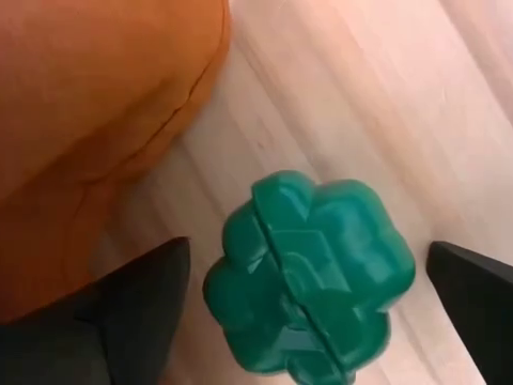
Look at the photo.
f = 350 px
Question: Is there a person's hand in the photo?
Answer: No, there is no hand in view.

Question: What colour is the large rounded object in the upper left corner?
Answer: It is orange.

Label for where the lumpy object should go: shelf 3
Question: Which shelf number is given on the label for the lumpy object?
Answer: The label gives shelf 3.

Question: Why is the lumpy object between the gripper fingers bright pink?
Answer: It's green, not pink.

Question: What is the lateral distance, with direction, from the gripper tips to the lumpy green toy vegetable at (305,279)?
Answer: 5 millimetres to the left

